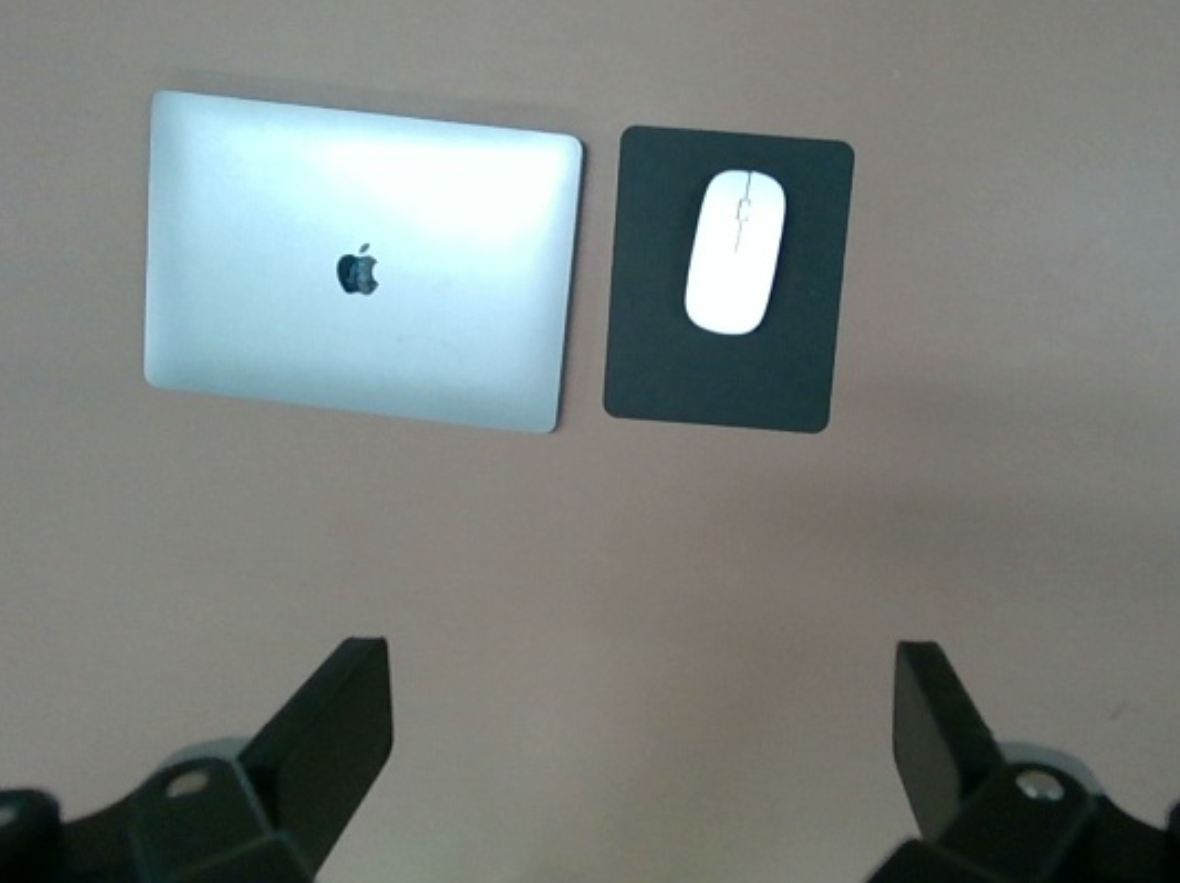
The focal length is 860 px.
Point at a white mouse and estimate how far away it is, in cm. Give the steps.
Pixel: (744, 202)
Edge pixels: (719, 333), (751, 173)
Apparent span = sqrt((751 - 719)^2 + (333 - 173)^2) = 163 px
True span: about 11.2 cm
Distance = focal length * true span / apparent span = 860 * 11.2 / 163 = 59.1 cm
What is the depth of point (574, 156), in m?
0.59
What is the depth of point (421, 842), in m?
0.68
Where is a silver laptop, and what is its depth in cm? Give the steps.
Pixel: (357, 262)
Edge pixels: (149, 239), (567, 285)
Apparent span = sqrt((567 - 149)^2 + (285 - 239)^2) = 421 px
True span: about 30.4 cm
Distance = focal length * true span / apparent span = 860 * 30.4 / 421 = 62.1 cm
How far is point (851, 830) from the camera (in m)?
0.67
